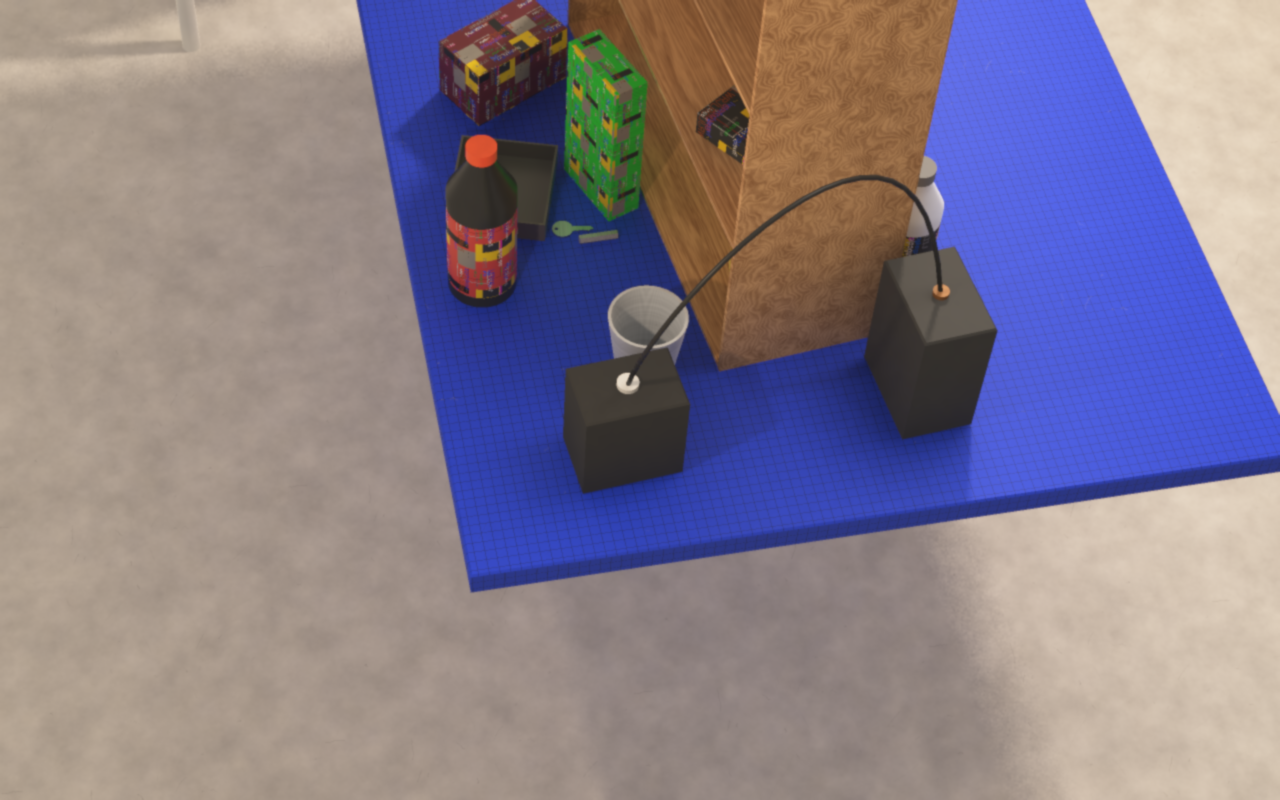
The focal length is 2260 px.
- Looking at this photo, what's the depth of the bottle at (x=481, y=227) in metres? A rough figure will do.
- 2.2 m
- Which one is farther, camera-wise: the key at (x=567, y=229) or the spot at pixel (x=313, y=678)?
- the spot at pixel (x=313, y=678)
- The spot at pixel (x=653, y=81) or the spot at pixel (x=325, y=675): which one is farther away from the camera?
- the spot at pixel (x=325, y=675)
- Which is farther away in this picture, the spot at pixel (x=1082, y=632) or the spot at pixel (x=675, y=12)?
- the spot at pixel (x=1082, y=632)
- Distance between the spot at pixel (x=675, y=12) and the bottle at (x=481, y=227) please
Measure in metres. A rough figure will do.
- 0.3 m
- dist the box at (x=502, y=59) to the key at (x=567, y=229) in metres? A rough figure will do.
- 0.2 m
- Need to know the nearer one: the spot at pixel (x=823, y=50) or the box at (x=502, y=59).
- the spot at pixel (x=823, y=50)
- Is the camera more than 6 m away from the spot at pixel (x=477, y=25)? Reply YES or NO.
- NO
